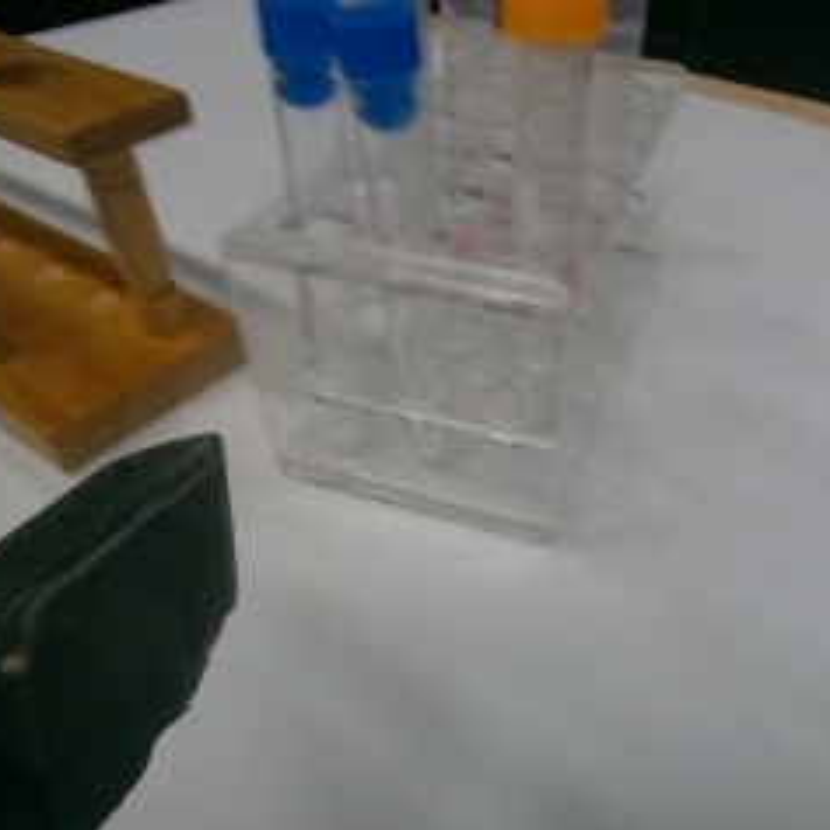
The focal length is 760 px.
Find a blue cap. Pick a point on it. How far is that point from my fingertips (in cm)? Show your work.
Where the fingertips would meet: pixel (584, 463), depth ≈ 11.2 cm
Blue cap: pixel (362, 43), depth ≈ 13.7 cm
Ahead = object depth − fingertip depth = 13.7 − 11.2 = 2.5 cm
Right of the fingertips ≈ -3.8 cm
Down from the fingertips ≈ -7.4 cm
Total distance = √(ahead² + right² + down²) = √(2.5² + (-3.8)² + (-7.4)²) = 8.7 cm
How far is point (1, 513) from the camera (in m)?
0.198
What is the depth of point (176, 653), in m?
0.073
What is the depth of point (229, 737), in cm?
15.4
